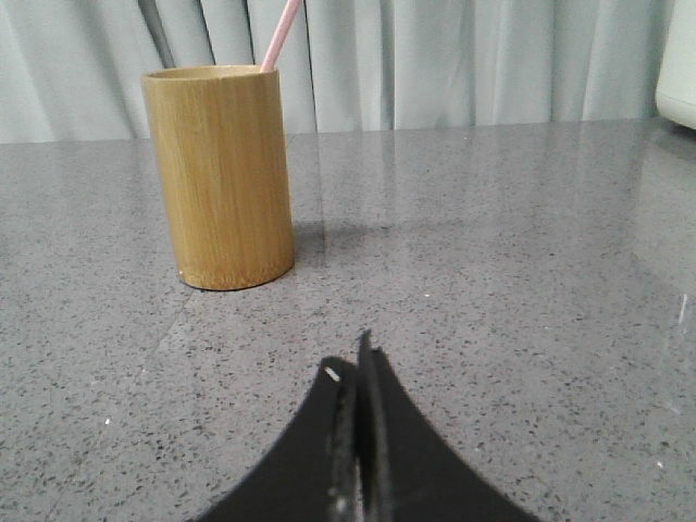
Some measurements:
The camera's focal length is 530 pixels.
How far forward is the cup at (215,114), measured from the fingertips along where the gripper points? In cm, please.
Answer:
around 20.7 cm
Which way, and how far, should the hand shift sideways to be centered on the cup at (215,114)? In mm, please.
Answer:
76 mm left
